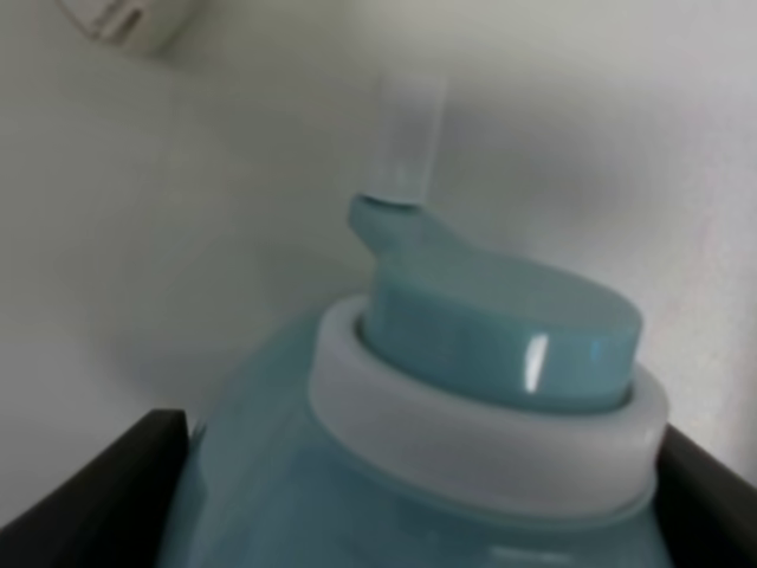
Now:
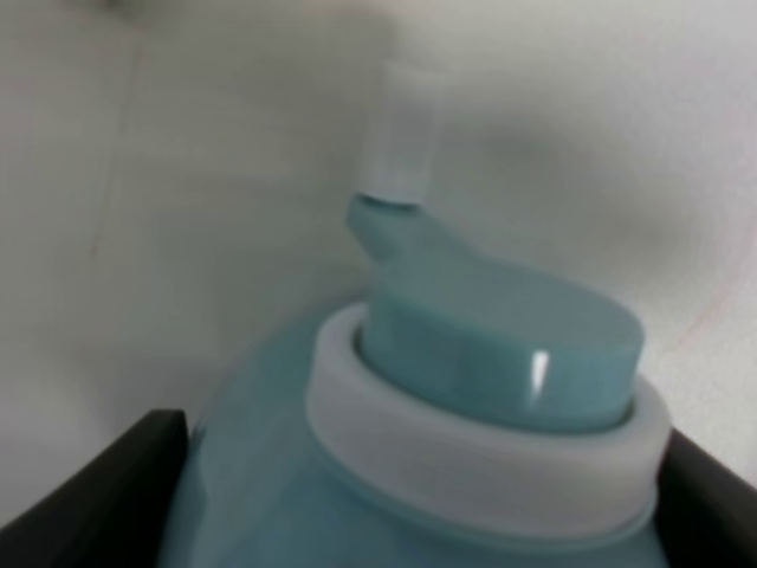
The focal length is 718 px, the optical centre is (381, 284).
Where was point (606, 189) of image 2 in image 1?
[571, 211]
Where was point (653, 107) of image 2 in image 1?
[608, 142]
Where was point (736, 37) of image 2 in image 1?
[676, 83]
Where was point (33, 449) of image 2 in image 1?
[79, 440]
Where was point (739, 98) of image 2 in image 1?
[681, 134]
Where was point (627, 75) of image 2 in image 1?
[586, 115]
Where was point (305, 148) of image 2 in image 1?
[317, 178]
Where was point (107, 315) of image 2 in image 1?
[146, 321]
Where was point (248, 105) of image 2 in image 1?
[270, 142]
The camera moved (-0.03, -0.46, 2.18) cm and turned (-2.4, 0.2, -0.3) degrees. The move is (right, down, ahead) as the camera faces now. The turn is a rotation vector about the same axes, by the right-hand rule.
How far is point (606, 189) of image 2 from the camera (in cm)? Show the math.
Same point in image 1: (571, 211)
Lens distortion: small
With the camera's turn undone = (571, 211) rotated by (2.4, -0.2, 0.3) degrees = (570, 182)
Shift in x = 570 − 606 = -36 px
Pixels from centre = 570 − 381 = 189 px
Depth = (focal length × move right − pixels from centre × move ahead) ÷ shift = (718 × (-0.03) − 189 × 2.18) ÷ (-36) = (-21.54 − 412.02) ÷ (-36) = -433.56 ÷ (-36) = 12.0 cm
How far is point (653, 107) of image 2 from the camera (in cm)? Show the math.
Same point in image 1: (608, 142)
Lens distortion: small
With the camera's turn undone = (608, 142) rotated by (2.4, -0.2, 0.3) degrees = (608, 112)
Shift in x = 608 − 653 = -45 px
Pixels from centre = 608 − 381 = 227 px
Depth = (focal length × move right − pixels from centre × move ahead) ÷ shift = (718 × (-0.03) − 227 × 2.18) ÷ (-45) = (-21.54 − 494.86) ÷ (-45) = -516.4 ÷ (-45) = 11.5 cm
